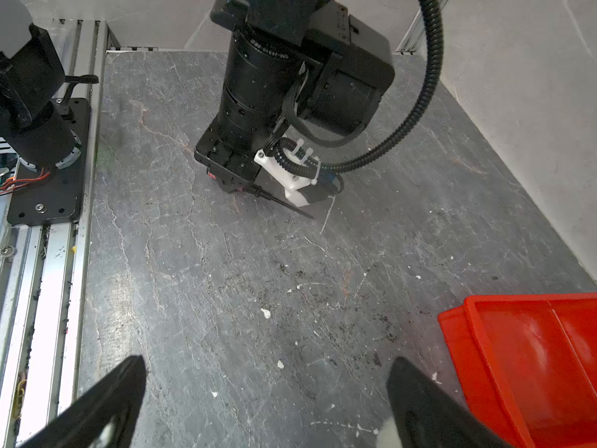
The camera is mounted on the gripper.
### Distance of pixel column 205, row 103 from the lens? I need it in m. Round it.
about 0.41 meters

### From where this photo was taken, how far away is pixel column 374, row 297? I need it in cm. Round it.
about 33 centimeters

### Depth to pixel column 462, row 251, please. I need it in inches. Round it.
about 16 inches

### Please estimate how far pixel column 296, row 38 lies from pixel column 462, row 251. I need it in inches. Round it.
about 15 inches

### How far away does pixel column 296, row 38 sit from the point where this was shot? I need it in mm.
about 153 millimeters

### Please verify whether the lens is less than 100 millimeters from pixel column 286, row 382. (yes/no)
no

